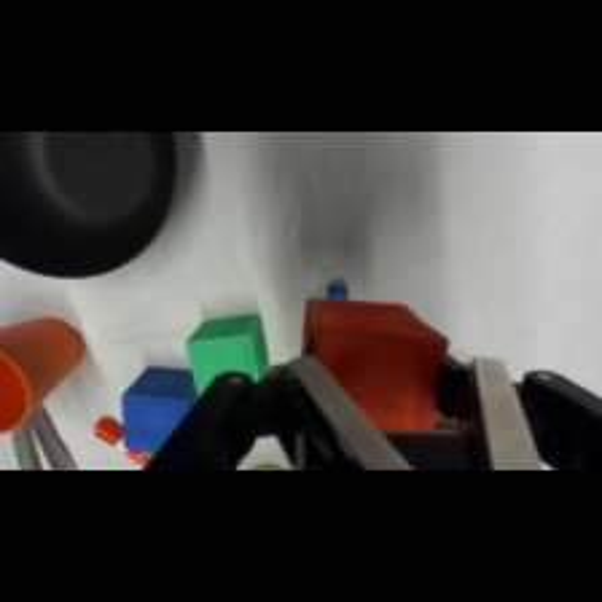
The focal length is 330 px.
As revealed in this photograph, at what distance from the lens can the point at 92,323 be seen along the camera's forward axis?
12.27 inches

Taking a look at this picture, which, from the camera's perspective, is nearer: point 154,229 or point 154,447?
point 154,229

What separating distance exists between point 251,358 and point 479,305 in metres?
0.217

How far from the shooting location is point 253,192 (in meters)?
0.280

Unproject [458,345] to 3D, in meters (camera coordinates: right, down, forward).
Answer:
(0.152, 0.039, 0.317)

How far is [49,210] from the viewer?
0.273m

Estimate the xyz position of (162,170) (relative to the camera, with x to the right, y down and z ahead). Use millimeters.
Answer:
(-116, -111, 269)

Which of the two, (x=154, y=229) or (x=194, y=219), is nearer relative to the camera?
(x=154, y=229)

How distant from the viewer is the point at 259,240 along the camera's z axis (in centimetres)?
29.1

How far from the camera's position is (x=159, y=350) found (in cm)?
31.9

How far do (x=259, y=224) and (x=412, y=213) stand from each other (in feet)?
0.441

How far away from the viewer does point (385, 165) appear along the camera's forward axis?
0.274 metres

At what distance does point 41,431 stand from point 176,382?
0.160 m

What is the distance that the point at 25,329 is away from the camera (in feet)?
0.891

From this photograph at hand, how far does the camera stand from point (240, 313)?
0.309 m

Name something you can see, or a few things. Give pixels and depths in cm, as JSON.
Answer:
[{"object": "red cube", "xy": [372, 361], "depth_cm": 12.8}, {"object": "green cube", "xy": [227, 350], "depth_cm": 26.6}, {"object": "blue cube", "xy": [159, 407], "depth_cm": 28.0}]

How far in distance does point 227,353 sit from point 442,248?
20.9 centimetres

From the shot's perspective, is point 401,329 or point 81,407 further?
point 81,407
